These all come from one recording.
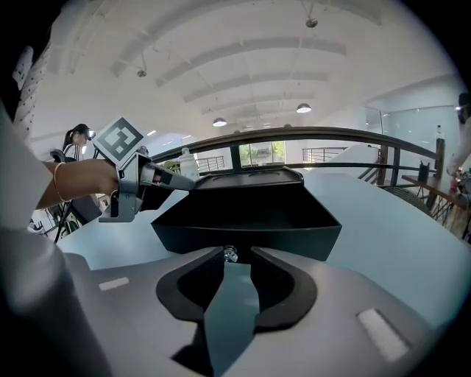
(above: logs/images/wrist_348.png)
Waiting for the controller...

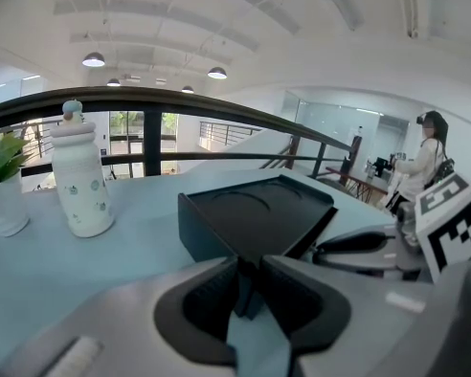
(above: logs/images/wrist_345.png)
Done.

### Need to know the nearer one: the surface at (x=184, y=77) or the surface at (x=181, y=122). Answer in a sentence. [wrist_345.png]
That would be the surface at (x=184, y=77).

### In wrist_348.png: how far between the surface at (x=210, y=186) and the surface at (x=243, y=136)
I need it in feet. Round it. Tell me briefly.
2 ft or so.

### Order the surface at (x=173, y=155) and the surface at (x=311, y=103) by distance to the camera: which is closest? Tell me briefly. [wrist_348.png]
The surface at (x=173, y=155), it seems.

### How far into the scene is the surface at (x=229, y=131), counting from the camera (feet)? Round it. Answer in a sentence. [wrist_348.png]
The camera is 22 ft from the surface at (x=229, y=131).

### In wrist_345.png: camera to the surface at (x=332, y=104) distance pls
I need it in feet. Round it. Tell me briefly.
About 12 ft from the camera.

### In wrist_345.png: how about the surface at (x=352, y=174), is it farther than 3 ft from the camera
yep

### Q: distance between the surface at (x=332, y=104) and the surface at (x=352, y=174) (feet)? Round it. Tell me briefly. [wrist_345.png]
approx 14 ft

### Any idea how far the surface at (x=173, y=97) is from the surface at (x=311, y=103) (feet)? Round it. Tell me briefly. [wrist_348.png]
approx 20 ft

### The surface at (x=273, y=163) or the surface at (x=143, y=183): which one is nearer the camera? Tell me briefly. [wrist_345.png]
The surface at (x=143, y=183), I think.

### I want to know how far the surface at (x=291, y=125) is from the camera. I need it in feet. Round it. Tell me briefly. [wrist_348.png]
19 ft from the camera.

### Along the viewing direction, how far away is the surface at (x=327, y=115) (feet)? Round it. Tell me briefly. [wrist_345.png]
13 ft or so.

